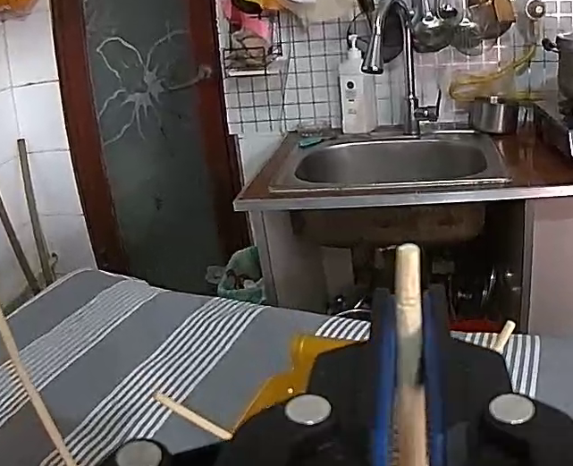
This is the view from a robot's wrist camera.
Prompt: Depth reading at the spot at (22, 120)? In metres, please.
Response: 1.88 metres.

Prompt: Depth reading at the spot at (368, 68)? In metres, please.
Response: 1.24 metres.

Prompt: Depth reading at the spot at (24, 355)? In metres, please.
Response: 0.67 metres.

